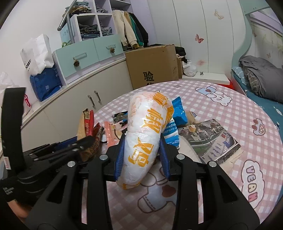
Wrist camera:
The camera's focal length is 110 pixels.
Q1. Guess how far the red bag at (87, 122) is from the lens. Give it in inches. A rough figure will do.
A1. That's 8 inches.

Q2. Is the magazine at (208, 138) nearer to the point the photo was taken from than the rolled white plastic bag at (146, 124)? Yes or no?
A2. no

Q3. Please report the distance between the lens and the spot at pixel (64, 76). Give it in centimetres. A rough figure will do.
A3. Somewhere near 63 centimetres.

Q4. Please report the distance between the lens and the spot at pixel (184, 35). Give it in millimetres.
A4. I'd say 1177 millimetres.

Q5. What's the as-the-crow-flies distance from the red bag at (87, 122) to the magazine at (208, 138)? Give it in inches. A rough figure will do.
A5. My estimate is 9 inches.

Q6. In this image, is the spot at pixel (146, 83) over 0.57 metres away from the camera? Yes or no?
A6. yes

